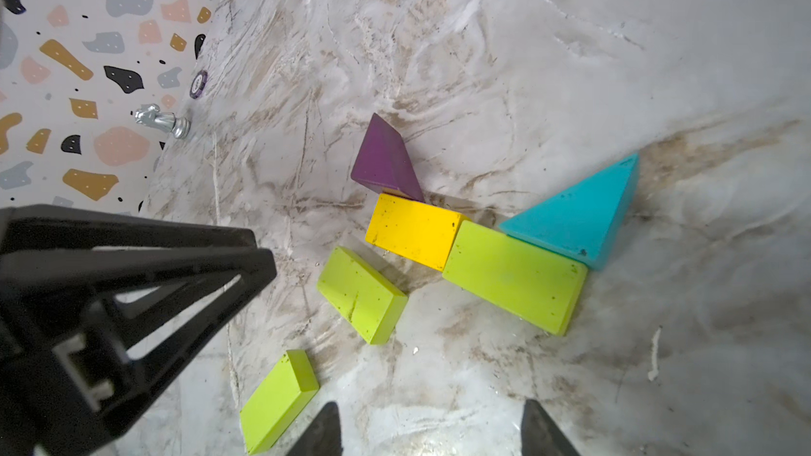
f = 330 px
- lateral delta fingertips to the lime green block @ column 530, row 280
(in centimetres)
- 4.2 cm to the right to line up with the lime green block @ column 530, row 280.
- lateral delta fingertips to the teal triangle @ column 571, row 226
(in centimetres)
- 5.2 cm to the right to line up with the teal triangle @ column 571, row 226.
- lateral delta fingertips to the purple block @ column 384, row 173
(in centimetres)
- 2.7 cm to the left to line up with the purple block @ column 384, row 173.
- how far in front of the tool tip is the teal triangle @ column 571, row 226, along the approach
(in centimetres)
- 4.9 cm along the approach axis.
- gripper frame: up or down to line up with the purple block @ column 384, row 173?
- In gripper coordinates, pointing straight at the purple block @ column 384, row 173 requires the gripper to move up.
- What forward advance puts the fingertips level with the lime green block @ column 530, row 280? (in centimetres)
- Around 5.5 cm to go.
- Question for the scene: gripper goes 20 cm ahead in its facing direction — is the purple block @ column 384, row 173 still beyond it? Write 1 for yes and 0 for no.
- 0
